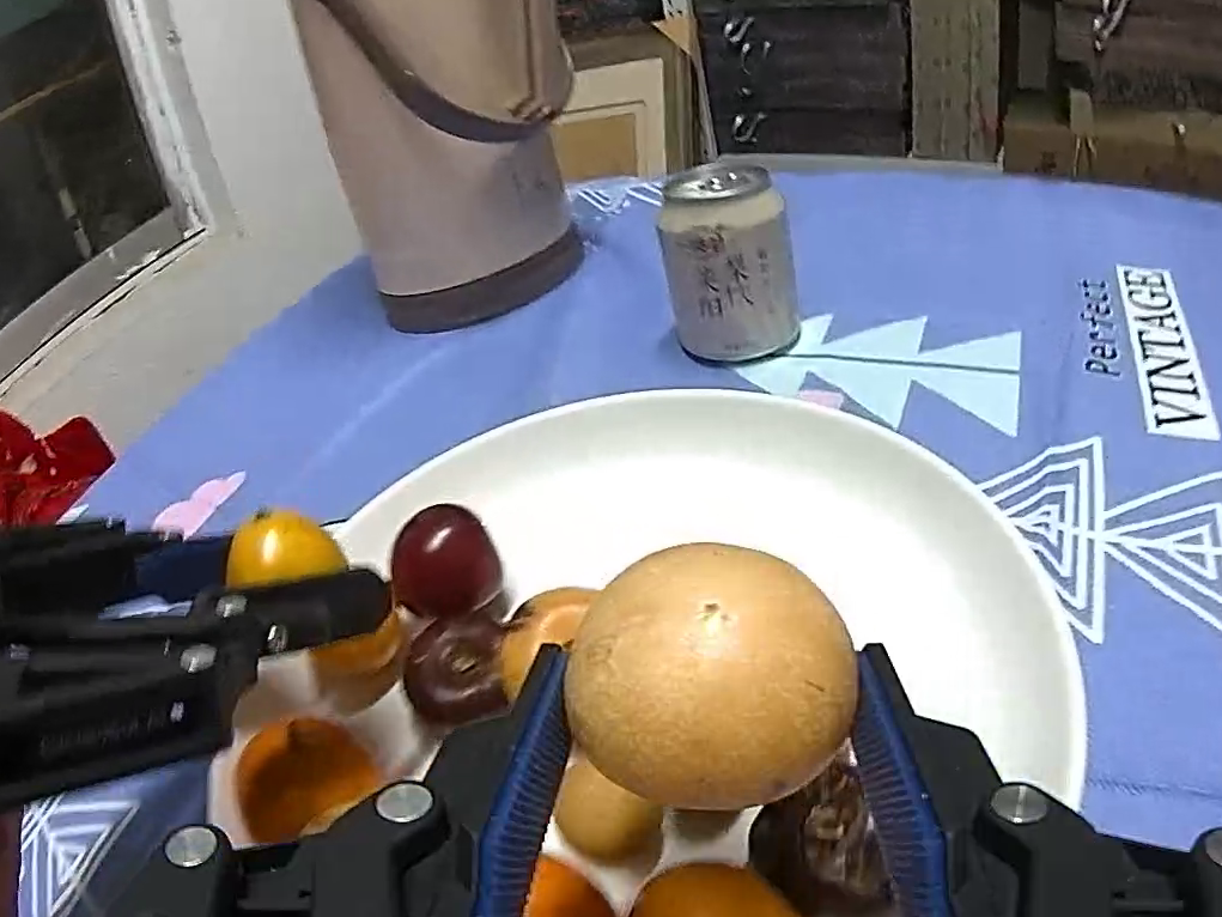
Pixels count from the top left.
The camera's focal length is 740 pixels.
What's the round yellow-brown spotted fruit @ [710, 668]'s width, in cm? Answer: Around 4.4 cm.
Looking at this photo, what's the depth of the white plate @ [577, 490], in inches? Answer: Around 11.1 in.
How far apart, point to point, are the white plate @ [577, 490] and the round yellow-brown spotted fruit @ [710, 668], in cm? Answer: Around 19.2 cm.
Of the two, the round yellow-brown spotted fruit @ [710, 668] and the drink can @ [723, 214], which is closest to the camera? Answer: The round yellow-brown spotted fruit.
